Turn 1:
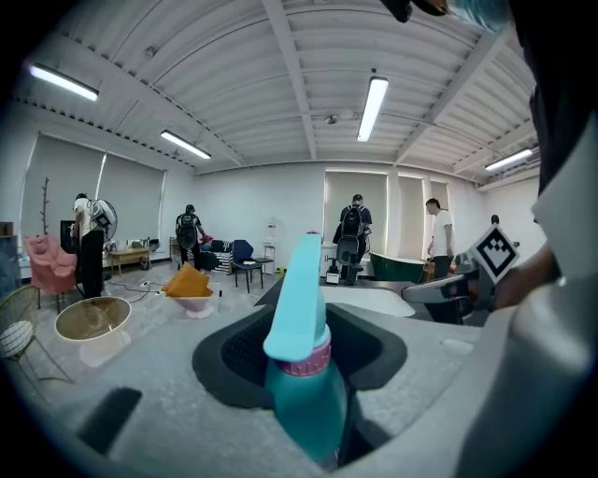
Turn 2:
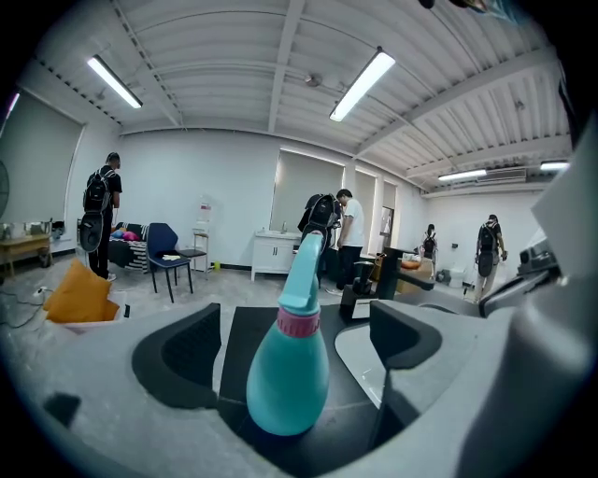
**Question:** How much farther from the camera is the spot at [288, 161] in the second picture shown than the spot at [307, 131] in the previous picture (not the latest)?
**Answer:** 2.2 ft

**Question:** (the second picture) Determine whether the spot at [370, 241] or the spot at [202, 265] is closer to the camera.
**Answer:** the spot at [202, 265]

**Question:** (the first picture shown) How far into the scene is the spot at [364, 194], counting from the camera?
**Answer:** 10.4 ft

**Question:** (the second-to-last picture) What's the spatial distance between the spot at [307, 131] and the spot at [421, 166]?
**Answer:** 9.3 ft

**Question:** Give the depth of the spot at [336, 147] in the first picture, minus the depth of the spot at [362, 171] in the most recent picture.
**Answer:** -1.5 ft

